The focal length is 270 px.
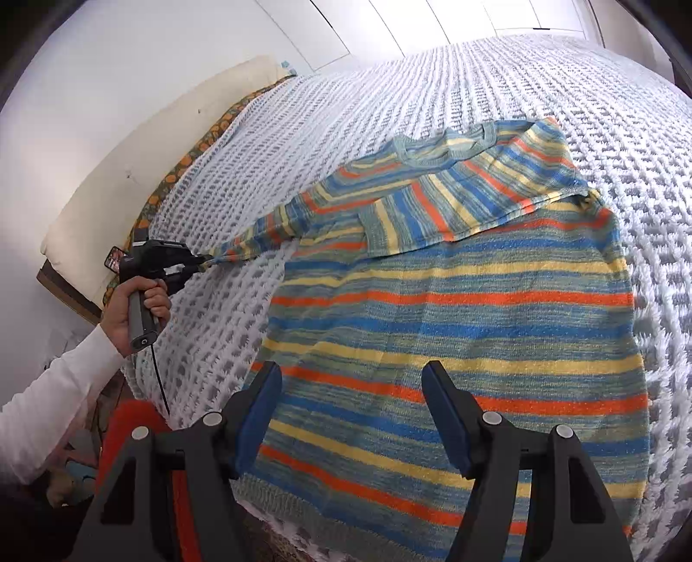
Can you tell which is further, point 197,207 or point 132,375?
point 197,207

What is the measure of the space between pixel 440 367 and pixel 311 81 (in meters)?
1.364

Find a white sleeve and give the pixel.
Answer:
(56, 388)

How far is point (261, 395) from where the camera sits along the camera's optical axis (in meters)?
0.090

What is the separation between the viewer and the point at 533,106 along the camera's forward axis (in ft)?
0.943

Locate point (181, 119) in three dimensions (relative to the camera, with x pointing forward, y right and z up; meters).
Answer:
(0.763, -0.700, 0.741)

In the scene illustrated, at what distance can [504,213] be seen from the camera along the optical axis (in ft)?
0.706

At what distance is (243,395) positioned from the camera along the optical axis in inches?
3.45

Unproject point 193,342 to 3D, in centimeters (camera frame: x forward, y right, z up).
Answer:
(36.3, -24.5, -7.2)

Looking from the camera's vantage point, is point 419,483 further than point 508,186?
No

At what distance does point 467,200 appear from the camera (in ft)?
0.828

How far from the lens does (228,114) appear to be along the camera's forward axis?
2.802 feet

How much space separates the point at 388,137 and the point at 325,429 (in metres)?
0.495

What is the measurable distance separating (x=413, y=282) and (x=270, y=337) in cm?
16.3

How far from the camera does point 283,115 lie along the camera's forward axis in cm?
84.3

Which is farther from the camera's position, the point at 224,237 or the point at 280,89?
the point at 280,89

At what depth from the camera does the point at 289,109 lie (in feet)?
2.821

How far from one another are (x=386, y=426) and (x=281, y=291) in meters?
0.211
